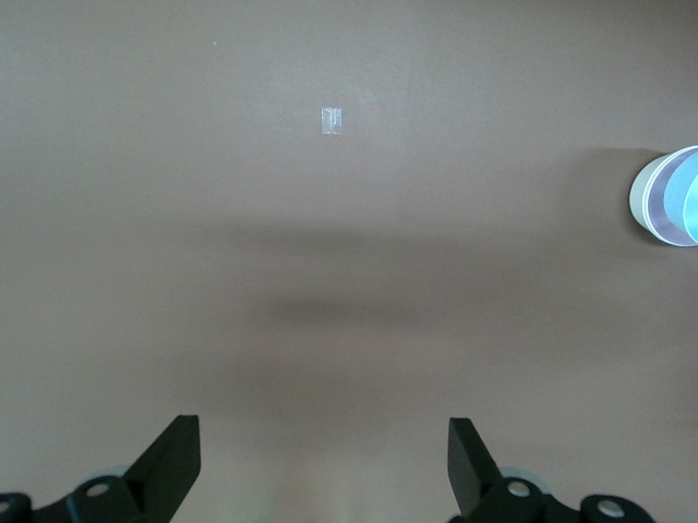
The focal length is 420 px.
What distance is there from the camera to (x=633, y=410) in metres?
0.630

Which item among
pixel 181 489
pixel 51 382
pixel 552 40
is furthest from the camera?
pixel 51 382

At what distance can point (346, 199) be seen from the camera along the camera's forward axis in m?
0.545

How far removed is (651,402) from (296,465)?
0.547m

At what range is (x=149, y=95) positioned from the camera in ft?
1.667

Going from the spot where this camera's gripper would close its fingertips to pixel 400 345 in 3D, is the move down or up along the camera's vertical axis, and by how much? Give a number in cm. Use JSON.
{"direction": "down", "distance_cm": 5.1}

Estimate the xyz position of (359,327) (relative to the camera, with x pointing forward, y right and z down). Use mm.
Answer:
(593, 10, 86)

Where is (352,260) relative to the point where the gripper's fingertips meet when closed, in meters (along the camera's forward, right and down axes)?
(0.403, 0.011, -0.069)

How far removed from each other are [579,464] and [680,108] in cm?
52.7

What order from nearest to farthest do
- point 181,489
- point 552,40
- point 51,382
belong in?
point 181,489, point 552,40, point 51,382

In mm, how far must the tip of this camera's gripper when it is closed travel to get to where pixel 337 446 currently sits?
528

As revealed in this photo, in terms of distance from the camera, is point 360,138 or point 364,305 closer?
point 360,138

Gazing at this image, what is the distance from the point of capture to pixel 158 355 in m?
0.606

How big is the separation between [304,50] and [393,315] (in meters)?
0.354

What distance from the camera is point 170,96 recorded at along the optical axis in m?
0.509

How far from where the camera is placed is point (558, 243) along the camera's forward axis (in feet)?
1.840

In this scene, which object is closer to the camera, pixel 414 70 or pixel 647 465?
pixel 414 70

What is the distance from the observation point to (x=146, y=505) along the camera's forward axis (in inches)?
4.48

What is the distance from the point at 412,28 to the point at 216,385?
54.2 cm

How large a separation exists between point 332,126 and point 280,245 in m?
0.166

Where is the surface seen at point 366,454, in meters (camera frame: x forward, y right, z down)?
(0.651, 0.023, 0.292)

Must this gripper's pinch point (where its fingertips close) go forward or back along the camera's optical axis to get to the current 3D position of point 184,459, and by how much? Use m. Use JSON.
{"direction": "back", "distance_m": 0.027}

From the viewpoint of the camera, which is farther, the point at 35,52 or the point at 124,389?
the point at 124,389

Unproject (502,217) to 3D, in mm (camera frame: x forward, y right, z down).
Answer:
(551, 196, -64)

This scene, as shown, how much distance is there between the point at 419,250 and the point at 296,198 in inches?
6.89

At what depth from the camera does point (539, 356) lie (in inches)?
23.87

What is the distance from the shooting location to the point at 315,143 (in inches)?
20.66
